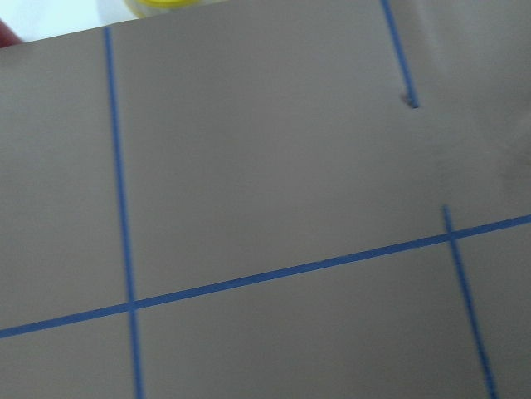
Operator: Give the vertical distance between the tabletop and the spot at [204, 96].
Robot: about 0.0 cm
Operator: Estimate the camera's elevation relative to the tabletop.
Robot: about 48.4 cm
